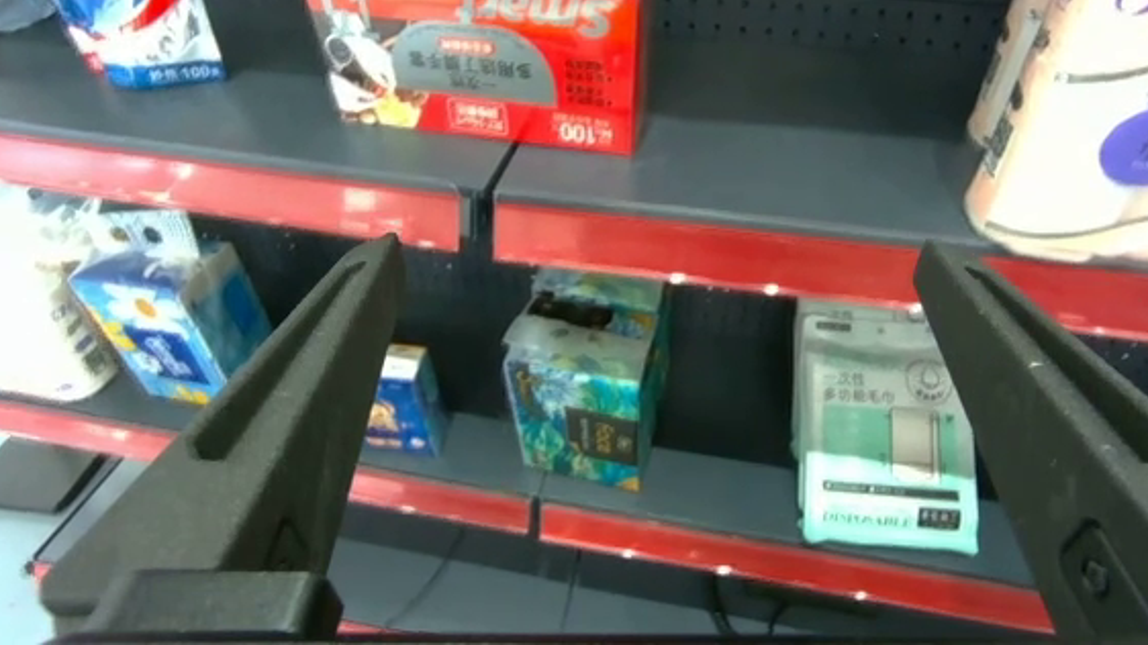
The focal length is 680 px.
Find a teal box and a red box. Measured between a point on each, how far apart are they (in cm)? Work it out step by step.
Teal box: at (176, 311), depth ≈ 65.7 cm
Red box: at (485, 35), depth ≈ 44.9 cm
Offset across the image ≈ 39.2 cm
Depth offset = 65.7 - 44.9 = 20.8 cm
Distance = √(offset across the image² + depth offset²) = √(39.2² + 20.8²) = 44.4 cm
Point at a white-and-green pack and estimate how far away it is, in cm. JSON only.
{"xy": [881, 423], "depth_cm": 68.8}
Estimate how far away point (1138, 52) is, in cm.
32.9
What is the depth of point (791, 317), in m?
0.81
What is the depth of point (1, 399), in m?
0.77
